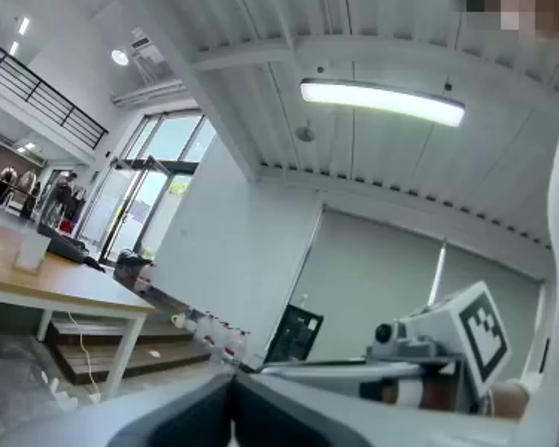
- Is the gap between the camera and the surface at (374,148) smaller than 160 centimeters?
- No
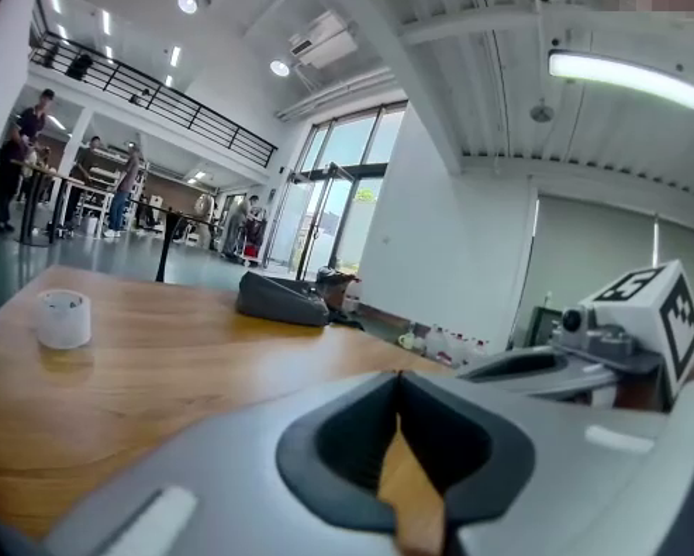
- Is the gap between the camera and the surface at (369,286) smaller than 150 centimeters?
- No
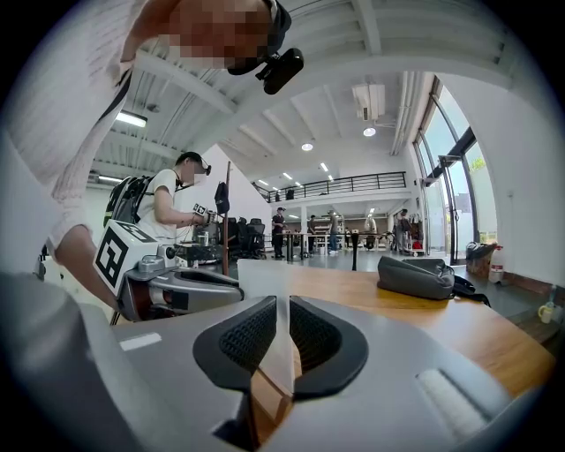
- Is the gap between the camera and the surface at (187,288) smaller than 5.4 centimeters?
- No
